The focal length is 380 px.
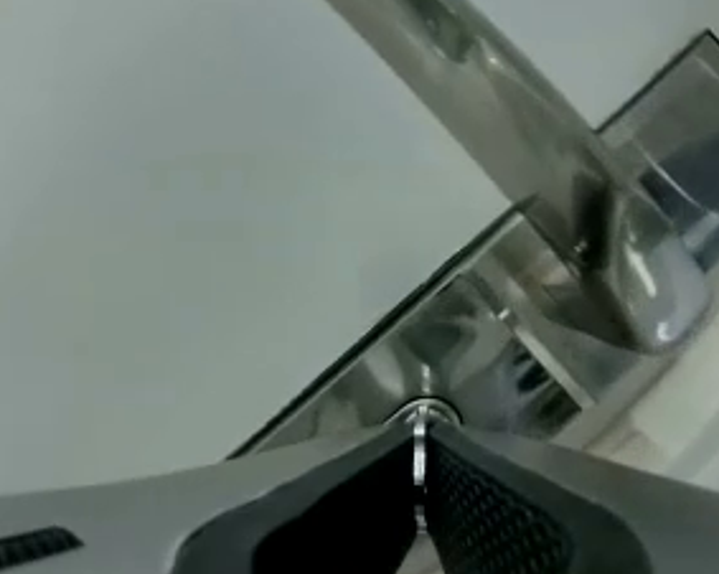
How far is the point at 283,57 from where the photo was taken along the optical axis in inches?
5.58

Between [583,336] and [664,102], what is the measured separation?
0.098 metres

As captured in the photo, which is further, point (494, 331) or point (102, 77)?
point (102, 77)

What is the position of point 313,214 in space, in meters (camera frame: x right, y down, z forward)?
(-0.017, -0.026, 0.140)

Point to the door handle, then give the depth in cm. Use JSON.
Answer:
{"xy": [458, 87], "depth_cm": 6.8}

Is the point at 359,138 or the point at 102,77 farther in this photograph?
the point at 102,77

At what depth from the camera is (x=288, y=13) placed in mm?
141

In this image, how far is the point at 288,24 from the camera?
0.141 m

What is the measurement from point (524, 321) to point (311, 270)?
76 millimetres

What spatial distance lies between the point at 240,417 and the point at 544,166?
0.136 metres

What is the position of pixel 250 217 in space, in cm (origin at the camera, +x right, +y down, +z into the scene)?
(-4.2, -2.6, 14.5)

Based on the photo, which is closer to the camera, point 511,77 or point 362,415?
point 511,77

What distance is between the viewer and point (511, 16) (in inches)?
4.83

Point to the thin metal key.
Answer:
[415,445]

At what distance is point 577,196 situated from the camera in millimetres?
62

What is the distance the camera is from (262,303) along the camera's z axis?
144mm

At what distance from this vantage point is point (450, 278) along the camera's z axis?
12.6 cm

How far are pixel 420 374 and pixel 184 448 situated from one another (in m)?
0.103

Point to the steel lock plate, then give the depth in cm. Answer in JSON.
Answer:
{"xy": [687, 163], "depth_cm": 10.7}

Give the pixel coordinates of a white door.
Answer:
[64, 74]

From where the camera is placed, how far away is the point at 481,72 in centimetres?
6.4
